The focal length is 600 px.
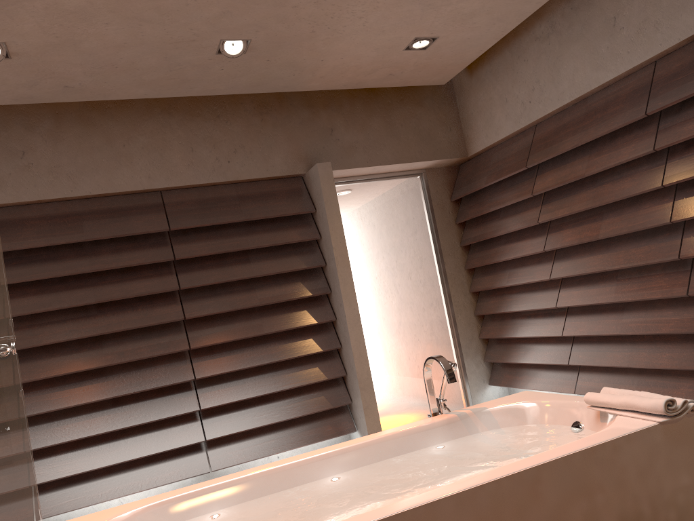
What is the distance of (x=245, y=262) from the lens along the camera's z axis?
3971mm

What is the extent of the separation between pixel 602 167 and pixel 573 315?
1.01m

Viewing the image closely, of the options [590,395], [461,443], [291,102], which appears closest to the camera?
[590,395]

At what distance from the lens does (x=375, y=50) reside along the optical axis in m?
3.60

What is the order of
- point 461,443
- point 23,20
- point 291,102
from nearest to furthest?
point 461,443, point 23,20, point 291,102

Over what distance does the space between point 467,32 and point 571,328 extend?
1.96 m

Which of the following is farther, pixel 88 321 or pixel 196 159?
pixel 196 159

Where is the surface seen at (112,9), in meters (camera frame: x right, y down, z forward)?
(-1.03, -1.10, 2.63)

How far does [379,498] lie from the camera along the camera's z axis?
75.5 inches

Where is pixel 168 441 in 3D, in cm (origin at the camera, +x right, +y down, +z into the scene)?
(-108, 109, 363)

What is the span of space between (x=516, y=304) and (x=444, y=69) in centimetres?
174

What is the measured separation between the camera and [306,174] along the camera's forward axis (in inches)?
166

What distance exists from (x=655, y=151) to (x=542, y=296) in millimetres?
1321

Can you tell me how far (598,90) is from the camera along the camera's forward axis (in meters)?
3.54

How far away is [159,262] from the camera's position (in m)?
3.83

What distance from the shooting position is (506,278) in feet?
14.5

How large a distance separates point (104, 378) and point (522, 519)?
2730 mm

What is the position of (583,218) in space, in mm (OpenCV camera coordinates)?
(1461, -262, 3719)

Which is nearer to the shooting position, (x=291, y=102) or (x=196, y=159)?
(x=196, y=159)

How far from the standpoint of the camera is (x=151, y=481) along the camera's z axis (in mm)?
3560

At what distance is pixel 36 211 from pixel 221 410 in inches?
65.4

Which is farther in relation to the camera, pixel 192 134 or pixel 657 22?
pixel 192 134

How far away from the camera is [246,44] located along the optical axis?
322cm
